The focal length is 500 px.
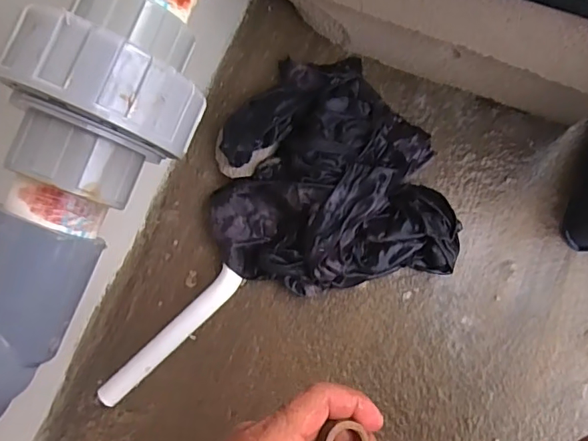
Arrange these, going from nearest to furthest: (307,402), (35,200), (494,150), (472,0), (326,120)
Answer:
(35,200), (307,402), (472,0), (326,120), (494,150)

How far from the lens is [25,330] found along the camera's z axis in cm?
18.2

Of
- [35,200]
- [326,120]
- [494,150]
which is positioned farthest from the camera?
[494,150]

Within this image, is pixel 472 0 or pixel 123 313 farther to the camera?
pixel 123 313

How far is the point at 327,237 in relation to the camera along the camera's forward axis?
42.9 centimetres

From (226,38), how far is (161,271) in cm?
22.6

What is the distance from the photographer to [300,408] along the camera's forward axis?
0.817 ft

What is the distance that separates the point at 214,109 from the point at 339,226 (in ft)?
0.56

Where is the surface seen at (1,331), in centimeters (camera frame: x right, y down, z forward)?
(-9.9, 3.8, 17.8)

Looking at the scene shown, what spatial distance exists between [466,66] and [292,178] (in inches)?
6.82

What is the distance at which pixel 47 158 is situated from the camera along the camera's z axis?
175 mm

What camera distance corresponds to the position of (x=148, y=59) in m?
0.17

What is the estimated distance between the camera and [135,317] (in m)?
0.48

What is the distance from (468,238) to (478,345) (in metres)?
0.10

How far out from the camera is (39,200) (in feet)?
0.58

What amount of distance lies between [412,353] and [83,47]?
37.5 centimetres

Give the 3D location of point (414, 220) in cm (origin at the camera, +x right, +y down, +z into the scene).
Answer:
(10.5, 0.0, 43.1)

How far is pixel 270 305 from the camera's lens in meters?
0.47

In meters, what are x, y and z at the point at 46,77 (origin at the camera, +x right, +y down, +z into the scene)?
(-0.077, -0.044, 0.162)

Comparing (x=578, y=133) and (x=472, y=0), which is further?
(x=578, y=133)

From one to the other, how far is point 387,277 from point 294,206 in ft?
0.35

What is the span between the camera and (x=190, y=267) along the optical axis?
48.0 centimetres
